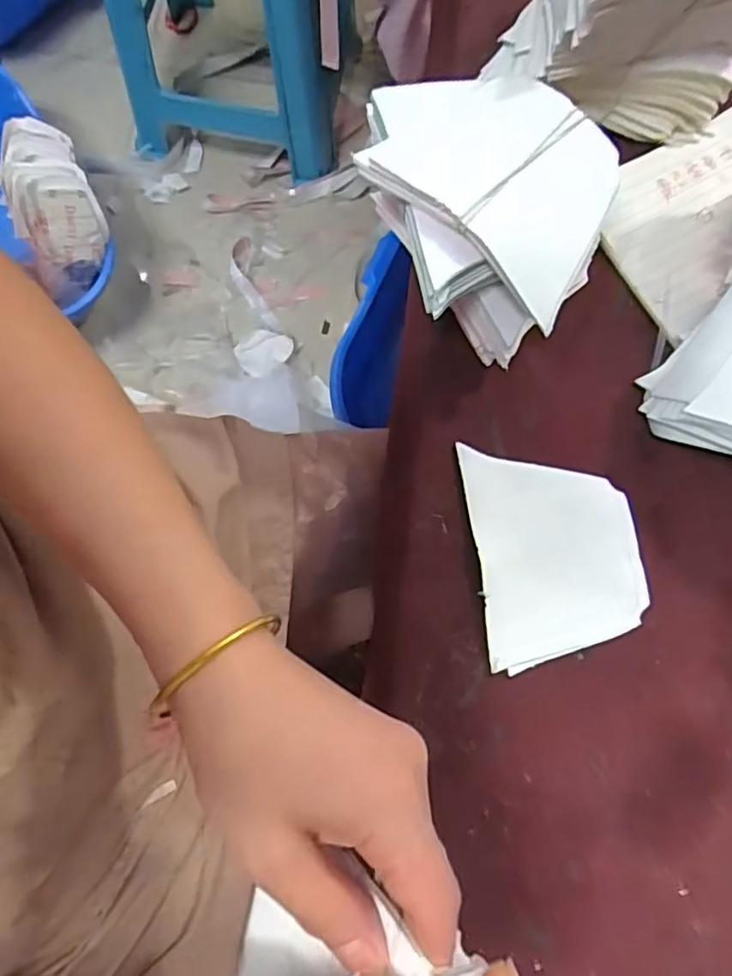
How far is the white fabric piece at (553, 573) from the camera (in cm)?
34.2
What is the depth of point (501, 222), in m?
0.301
